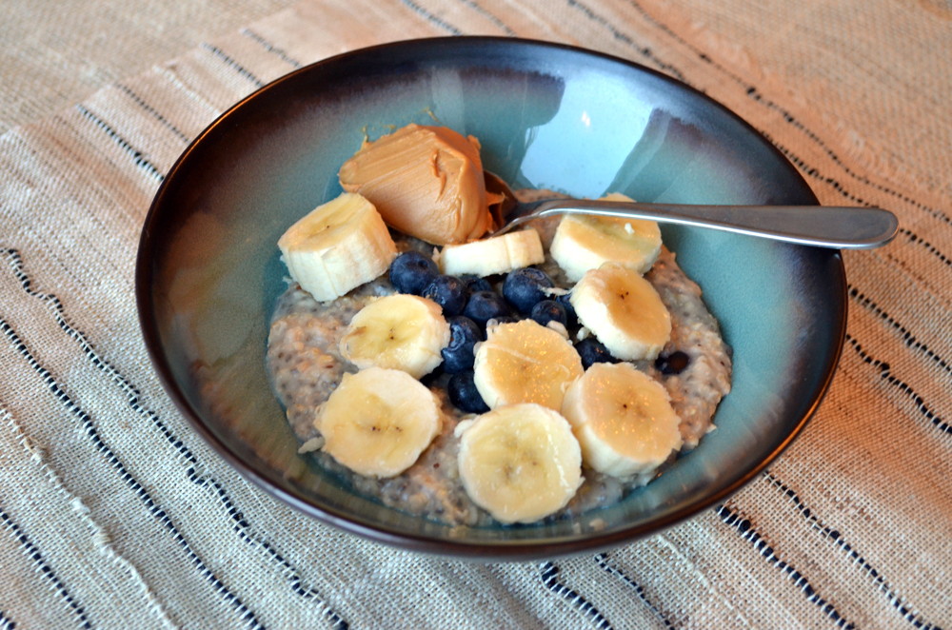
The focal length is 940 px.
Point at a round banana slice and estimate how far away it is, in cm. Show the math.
Position in the image: (622, 420)
Endpoints: (582, 377), (663, 462)
Size in pixels = sqrt((663 - 582)^2 + (462 - 377)^2) = 117 px
Actual size ≈ 3.2 cm
Distance = focal length * actual size / size in pixels = 940 * 3.2 / 117 = 25.7 cm
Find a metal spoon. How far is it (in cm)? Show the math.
Position in the image: (723, 217)
Endpoints: (486, 188), (895, 231)
Size in pixels = sqrt((895 - 486)^2 + (231 - 188)^2) = 411 px
Actual size ≈ 11.7 cm
Distance = focal length * actual size / size in pixels = 940 * 11.7 / 411 = 26.8 cm
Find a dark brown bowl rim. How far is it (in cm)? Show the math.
Position in the image: (421, 541)
Endpoints: (140, 303), (802, 426)
Size in pixels = sqrt((802 - 140)^2 + (426 - 303)^2) = 673 px
Actual size ≈ 15.5 cm
Distance = focal length * actual size / size in pixels = 940 * 15.5 / 673 = 21.6 cm
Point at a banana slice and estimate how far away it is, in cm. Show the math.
Position in the image: (519, 462)
Endpoints: (460, 443), (581, 481)
Size in pixels = sqrt((581 - 460)^2 + (481 - 443)^2) = 127 px
Actual size ≈ 3.3 cm
Distance = focal length * actual size / size in pixels = 940 * 3.3 / 127 = 24.4 cm
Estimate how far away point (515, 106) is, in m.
0.327
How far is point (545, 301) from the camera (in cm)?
28.6
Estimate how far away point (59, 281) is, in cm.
30.6
